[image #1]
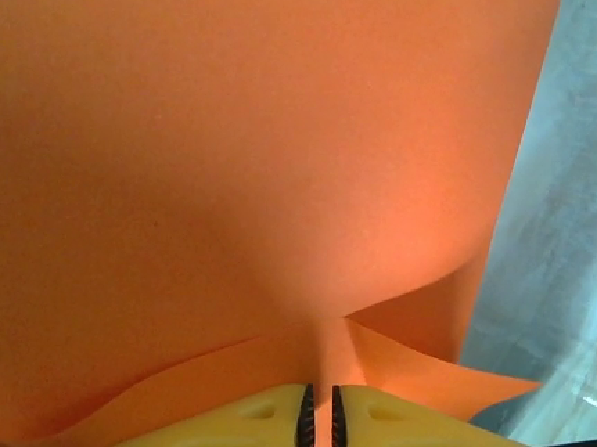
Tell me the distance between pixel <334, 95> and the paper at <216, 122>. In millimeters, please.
20 millimeters
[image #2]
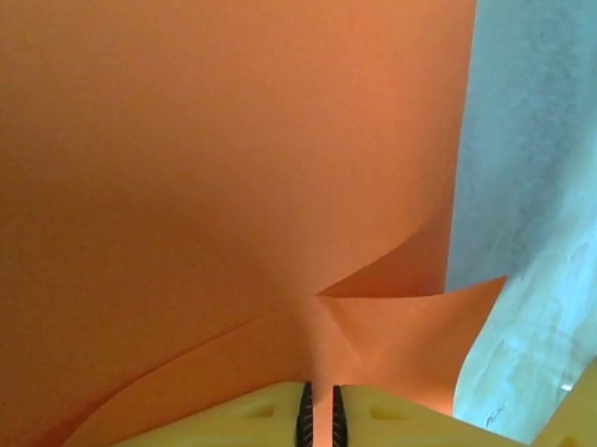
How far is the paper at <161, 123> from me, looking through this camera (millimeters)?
63 millimeters
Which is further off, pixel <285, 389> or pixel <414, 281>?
pixel <414, 281>
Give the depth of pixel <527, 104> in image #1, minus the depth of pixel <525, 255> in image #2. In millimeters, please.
-45 millimeters
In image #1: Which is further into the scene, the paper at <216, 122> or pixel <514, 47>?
pixel <514, 47>
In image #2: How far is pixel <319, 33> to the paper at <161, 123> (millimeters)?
27 millimeters
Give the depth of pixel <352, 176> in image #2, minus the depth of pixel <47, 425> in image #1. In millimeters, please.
27 millimeters
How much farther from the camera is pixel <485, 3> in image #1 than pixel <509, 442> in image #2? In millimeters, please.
24 millimeters
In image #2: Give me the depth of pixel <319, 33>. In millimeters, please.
76 millimeters
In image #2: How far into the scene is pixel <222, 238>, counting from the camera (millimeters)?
74 millimeters
